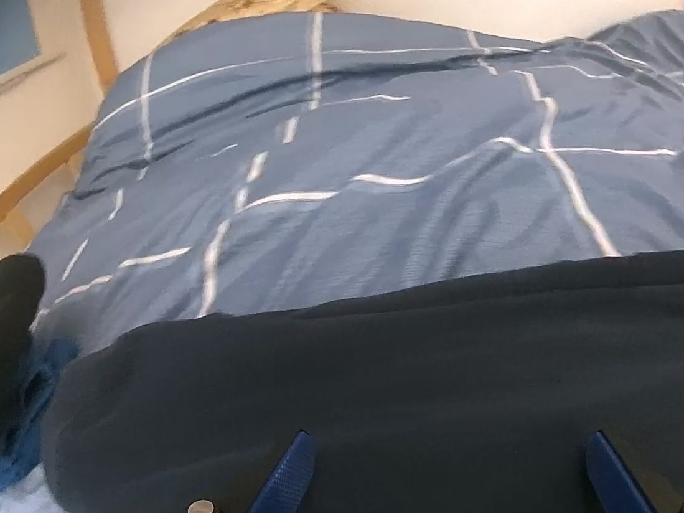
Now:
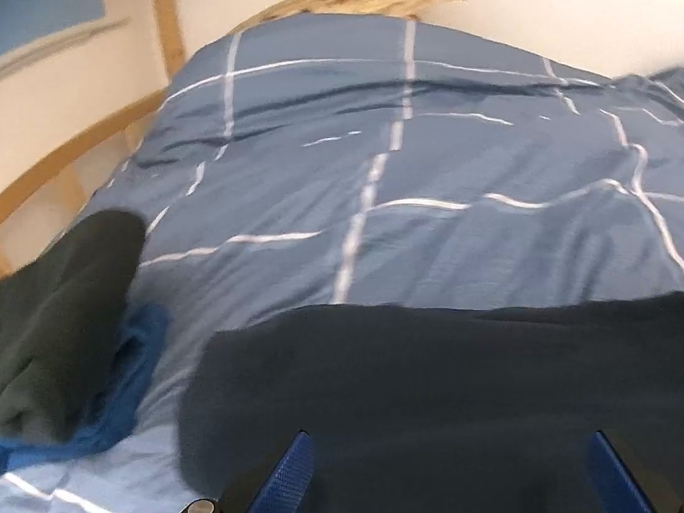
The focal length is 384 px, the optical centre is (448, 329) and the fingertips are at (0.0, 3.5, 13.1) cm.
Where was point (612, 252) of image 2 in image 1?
[495, 220]
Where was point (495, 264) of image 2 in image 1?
[357, 253]
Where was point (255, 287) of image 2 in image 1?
[136, 310]
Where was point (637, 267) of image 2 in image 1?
[528, 233]
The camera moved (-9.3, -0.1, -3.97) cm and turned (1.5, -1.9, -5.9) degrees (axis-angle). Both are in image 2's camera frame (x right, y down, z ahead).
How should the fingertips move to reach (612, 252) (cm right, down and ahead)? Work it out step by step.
Match in image 1: (495, 220)
Lens distortion: too large to triangulate
Estimated depth ≈ 31.5 cm
Right of the camera ≈ 14.5 cm
Down from the camera ≈ -6.9 cm
From the fingertips = (right, down, depth) - fingertips = (14.5, -6.9, 31.5) - (0.0, 3.5, 13.1) = (14.5, -10.4, 18.4) cm
Between the fingers? no
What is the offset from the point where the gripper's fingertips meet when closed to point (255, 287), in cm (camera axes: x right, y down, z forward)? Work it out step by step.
Match in image 1: (136, 310)
Lens distortion: too large to triangulate
Estimated depth ≈ 30.3 cm
Right of the camera ≈ -16.8 cm
Down from the camera ≈ -3.6 cm
From the fingertips = (right, down, depth) - fingertips = (-16.8, -3.6, 30.3) - (0.0, 3.5, 13.1) = (-16.8, -7.1, 17.2) cm
Between the fingers? no
